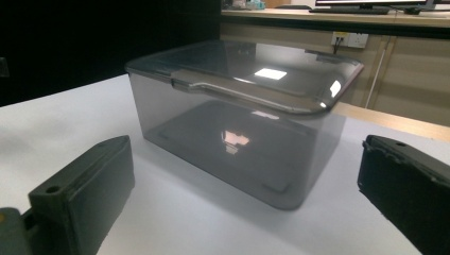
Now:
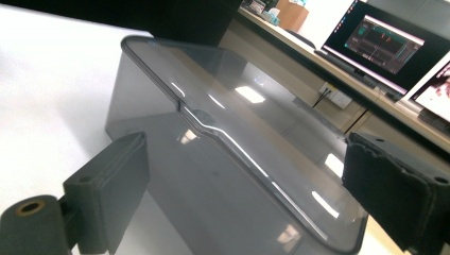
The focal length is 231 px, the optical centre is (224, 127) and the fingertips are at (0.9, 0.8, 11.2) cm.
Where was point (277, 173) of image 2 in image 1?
[247, 89]
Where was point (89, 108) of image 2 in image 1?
[128, 129]
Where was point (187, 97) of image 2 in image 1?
[176, 75]
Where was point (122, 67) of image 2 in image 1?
[133, 85]
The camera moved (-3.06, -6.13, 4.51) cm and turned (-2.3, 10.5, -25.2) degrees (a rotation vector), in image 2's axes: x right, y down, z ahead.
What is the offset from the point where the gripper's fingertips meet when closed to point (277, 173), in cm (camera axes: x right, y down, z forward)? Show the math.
In image 1: (247, 89)
Lens distortion: small
Without the rotation = (247, 89) rotated by (2.3, -10.5, 25.2) degrees = (222, 84)
Disparity in y = 84 - 173 = -89 px
Pixels from centre = 84 - 127 = -43 px
Depth = (focal length * move down - pixels from centre * move ahead) / disparity = (231 * (-6.13) - (-43) * 4.51) / (-89) = (-1416.03 - (-193.93)) / (-89) = -1222.1 / (-89) = 13.7 cm
Right of the camera = (x - centre x) * depth / focal length = (277 - 224) * 13.7 / 231 = 3.1 cm
Down from the camera = (y - centre y) * depth / focal length = (173 - 127) * 13.7 / 231 = 2.7 cm
From the fingertips = (right, down, depth) - fingertips = (3.1, 2.7, 13.7) - (0.9, 0.8, 11.2) = (2.2, 1.9, 2.5) cm
Between the fingers? no
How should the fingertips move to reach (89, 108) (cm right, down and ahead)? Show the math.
In image 1: (128, 129)
Lens distortion: small
Without the rotation = (128, 129) rotated by (2.3, -10.5, 25.2) degrees = (86, 65)
Disparity in y = 65 - 108 = -43 px
Pixels from centre = 65 - 127 = -62 px
Depth = (focal length * move down - pixels from centre * move ahead) / disparity = (231 * (-6.13) - (-62) * 4.51) / (-43) = (-1416.03 - (-279.62)) / (-43) = -1136.41 / (-43) = 26.4 cm
Right of the camera = (x - centre x) * depth / focal length = (89 - 224) * 26.4 / 231 = -15.4 cm
Down from the camera = (y - centre y) * depth / focal length = (108 - 127) * 26.4 / 231 = -2.2 cm
From the fingertips = (right, down, depth) - fingertips = (-15.4, -2.2, 26.4) - (0.9, 0.8, 11.2) = (-16.3, -3.0, 15.2) cm
Between the fingers? no
